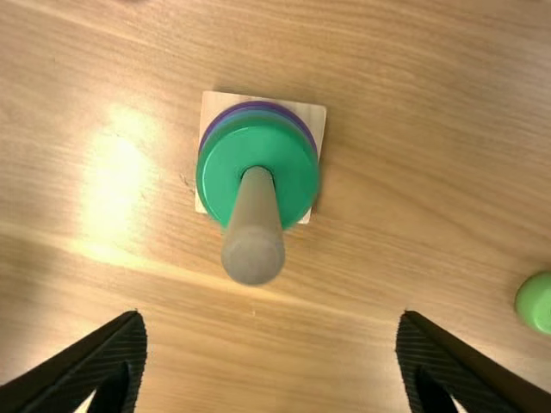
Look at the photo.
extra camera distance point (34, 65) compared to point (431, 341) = 15.4 cm
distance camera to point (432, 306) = 29.1 cm
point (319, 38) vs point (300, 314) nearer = point (319, 38)
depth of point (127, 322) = 8.5 cm
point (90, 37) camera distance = 22.4 cm
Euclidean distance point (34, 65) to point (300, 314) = 27.6 cm
